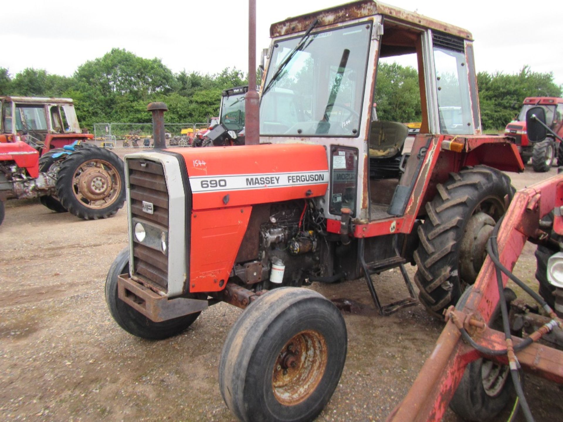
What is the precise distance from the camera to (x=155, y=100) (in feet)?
112

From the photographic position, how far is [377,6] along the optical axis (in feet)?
9.73

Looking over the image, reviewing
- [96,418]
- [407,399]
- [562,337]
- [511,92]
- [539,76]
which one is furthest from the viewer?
[539,76]

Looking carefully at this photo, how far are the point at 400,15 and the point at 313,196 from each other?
1529 millimetres

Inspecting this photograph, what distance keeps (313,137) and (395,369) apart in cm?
185

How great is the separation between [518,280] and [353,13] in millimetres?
2188

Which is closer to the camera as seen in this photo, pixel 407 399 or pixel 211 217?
pixel 407 399

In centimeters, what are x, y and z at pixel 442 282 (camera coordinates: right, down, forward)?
(129, 57, 330)

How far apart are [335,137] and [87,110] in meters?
34.5

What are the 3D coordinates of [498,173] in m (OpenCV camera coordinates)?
(1.98, -0.34, 3.77)

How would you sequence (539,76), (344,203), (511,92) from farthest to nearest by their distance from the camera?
(539,76) → (511,92) → (344,203)

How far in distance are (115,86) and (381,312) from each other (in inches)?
1565

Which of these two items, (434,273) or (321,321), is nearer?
(321,321)

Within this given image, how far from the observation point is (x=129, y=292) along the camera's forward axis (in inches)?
112

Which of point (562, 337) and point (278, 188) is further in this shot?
point (278, 188)

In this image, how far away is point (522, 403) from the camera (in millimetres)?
1643

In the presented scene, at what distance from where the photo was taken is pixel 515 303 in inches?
101

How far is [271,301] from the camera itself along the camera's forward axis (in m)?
2.34

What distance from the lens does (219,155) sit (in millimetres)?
2621

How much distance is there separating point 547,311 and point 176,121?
3157cm

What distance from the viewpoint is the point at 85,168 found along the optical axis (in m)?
7.96

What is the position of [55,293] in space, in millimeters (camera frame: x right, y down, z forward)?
(-2435, 890, 4461)

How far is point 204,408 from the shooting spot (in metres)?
2.60
